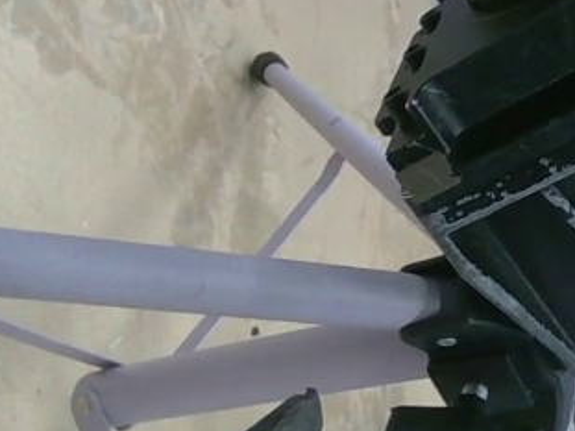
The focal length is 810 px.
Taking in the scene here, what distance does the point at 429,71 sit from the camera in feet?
0.417

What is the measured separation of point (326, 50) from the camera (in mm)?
566

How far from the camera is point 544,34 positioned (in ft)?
0.376

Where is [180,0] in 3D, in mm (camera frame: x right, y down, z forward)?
(-55, -116, 455)

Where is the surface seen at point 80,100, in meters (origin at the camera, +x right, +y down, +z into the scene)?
(-0.090, -0.051, 0.386)

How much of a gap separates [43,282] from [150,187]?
249mm

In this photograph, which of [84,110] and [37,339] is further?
[84,110]

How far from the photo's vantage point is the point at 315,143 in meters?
0.529

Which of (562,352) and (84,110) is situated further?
(84,110)

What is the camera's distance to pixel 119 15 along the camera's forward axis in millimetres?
417

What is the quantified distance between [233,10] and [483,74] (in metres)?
0.389

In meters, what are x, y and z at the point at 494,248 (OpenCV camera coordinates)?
(0.039, 0.006, 0.147)

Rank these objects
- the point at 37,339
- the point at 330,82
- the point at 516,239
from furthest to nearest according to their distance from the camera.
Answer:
the point at 330,82 > the point at 37,339 > the point at 516,239

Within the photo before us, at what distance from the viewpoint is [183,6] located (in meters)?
0.455

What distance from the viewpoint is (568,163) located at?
4.93 inches

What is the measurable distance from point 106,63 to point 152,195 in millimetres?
65

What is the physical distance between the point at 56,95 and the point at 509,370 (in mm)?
267

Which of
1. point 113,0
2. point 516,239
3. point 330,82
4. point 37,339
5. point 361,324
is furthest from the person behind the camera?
point 330,82

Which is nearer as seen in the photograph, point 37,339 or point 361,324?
point 361,324

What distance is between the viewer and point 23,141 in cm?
35.8

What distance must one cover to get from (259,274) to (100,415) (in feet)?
0.395

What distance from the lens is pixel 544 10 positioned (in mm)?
114

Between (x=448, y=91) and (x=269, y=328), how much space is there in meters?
0.325
